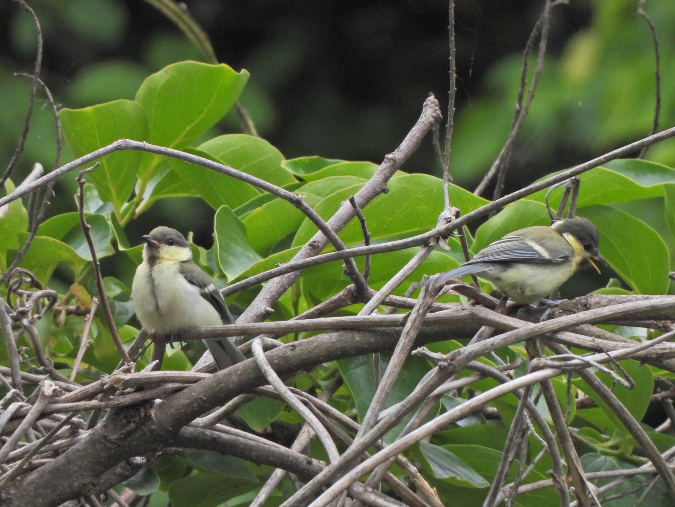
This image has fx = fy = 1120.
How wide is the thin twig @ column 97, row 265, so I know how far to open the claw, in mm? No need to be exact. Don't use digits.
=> four millimetres
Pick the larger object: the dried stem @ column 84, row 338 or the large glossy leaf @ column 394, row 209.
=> the large glossy leaf
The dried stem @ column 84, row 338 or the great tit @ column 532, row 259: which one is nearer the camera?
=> the dried stem
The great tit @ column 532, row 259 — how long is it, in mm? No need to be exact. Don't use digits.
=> one hundred thirty-nine millimetres
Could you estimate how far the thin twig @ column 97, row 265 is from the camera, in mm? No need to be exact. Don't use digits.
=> six hundred ninety-six millimetres
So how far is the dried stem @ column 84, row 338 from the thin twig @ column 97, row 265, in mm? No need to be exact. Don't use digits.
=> eighty-four millimetres
